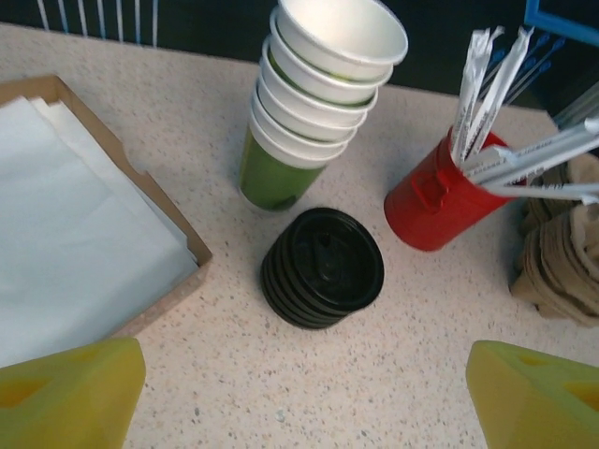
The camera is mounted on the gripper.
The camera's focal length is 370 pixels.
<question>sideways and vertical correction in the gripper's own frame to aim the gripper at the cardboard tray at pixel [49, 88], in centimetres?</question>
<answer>21.7 centimetres left, 3.7 centimetres up</answer>
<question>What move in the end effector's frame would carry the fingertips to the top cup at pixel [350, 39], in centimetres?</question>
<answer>3.2 centimetres right, 7.3 centimetres up, 23.7 centimetres forward</answer>
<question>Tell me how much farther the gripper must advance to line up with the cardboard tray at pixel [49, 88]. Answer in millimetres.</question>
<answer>Approx. 251 millimetres</answer>
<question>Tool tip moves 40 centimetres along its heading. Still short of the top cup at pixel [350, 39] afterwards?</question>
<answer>No</answer>
